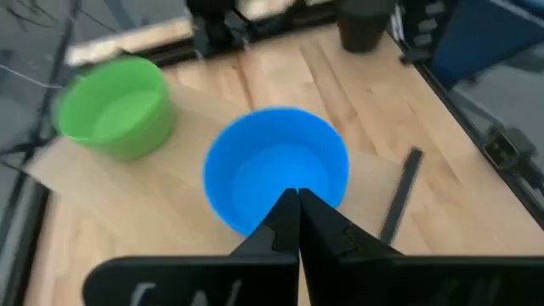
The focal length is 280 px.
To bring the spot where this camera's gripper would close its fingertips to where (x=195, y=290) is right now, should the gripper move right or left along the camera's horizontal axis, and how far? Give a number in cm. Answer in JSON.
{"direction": "left", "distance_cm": 2.0}

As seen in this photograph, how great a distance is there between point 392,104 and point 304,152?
30.9 cm

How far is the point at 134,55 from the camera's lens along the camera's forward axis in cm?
64.9

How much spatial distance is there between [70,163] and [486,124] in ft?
2.06

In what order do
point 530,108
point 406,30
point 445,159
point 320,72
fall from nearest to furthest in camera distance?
1. point 445,159
2. point 320,72
3. point 406,30
4. point 530,108

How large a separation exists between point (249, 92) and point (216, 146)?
33.5cm

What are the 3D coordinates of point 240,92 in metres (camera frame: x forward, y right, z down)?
(0.559, -0.068, -0.129)

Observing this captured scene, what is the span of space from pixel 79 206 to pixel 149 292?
0.33 m

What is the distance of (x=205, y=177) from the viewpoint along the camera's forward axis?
22.8cm

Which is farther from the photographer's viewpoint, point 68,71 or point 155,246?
point 68,71

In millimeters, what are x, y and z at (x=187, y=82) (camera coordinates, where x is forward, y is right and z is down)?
(592, -187, -157)

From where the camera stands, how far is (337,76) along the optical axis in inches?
21.58

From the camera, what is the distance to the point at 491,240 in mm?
358

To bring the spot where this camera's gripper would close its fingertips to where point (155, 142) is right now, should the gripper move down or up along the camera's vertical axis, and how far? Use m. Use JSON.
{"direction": "up", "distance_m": 0.034}

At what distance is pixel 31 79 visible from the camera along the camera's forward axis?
2102 millimetres

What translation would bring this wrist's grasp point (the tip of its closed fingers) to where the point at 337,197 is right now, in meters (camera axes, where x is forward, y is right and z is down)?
(0.096, 0.037, 0.012)

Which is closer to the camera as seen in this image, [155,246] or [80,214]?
[155,246]

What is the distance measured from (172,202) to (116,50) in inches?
23.31

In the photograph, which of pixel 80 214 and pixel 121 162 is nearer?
pixel 121 162

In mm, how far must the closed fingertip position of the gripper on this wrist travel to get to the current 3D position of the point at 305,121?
152

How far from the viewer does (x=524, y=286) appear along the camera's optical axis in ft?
0.11

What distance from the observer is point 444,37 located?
797mm

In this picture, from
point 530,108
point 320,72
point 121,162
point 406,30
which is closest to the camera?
point 121,162

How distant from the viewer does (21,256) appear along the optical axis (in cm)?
41.9

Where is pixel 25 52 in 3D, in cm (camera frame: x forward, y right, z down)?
(229.6, -209.9, -87.2)

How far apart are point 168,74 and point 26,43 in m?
2.70

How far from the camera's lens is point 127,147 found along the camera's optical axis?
29.1 centimetres
